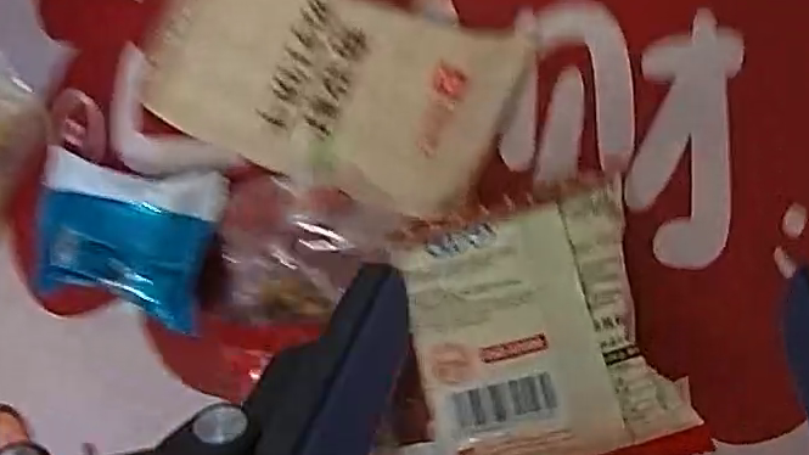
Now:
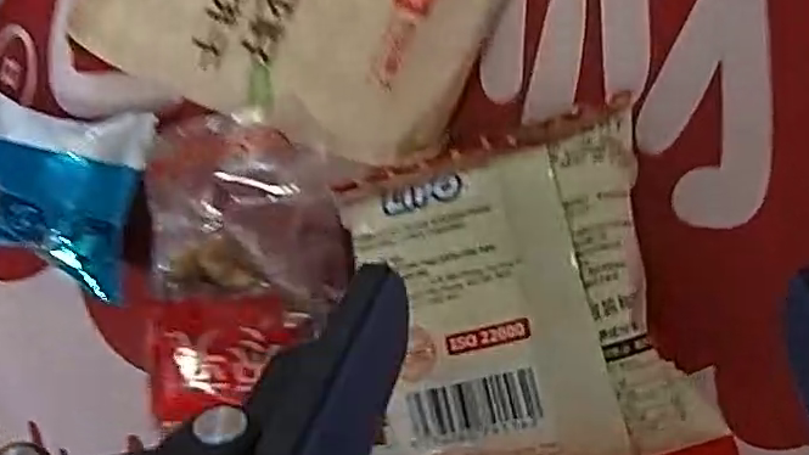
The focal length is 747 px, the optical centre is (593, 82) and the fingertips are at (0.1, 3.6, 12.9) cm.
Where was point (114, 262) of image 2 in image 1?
[187, 298]
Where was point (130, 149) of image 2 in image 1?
[202, 202]
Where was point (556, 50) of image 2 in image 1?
[560, 128]
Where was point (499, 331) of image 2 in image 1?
[522, 344]
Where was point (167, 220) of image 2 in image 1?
[242, 262]
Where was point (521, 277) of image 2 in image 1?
[539, 303]
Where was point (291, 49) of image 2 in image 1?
[348, 125]
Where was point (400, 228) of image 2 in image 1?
[443, 266]
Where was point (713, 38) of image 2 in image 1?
[684, 118]
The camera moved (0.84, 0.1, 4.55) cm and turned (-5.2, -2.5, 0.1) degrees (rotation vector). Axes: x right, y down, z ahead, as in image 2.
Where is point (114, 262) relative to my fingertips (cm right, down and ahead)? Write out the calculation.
Match in image 1: (187, 298)
Lens distortion: too large to triangulate
Depth: about 15.4 cm
Right of the camera: about -11.9 cm
Down from the camera: about 4.5 cm
From the fingertips = (right, down, depth) - fingertips = (-11.9, 4.5, 15.4) - (0.1, 3.6, 12.9) = (-12.0, 0.9, 2.5) cm
Is that point where the fingertips would close? no
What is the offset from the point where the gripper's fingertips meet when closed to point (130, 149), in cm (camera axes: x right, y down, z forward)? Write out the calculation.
Match in image 1: (202, 202)
Lens distortion: too large to triangulate
Depth: about 16.5 cm
Right of the camera: about -11.9 cm
Down from the camera: about 1.7 cm
From the fingertips = (right, down, depth) - fingertips = (-11.9, 1.7, 16.5) - (0.1, 3.6, 12.9) = (-12.0, -1.9, 3.6) cm
Is that point where the fingertips would close? no
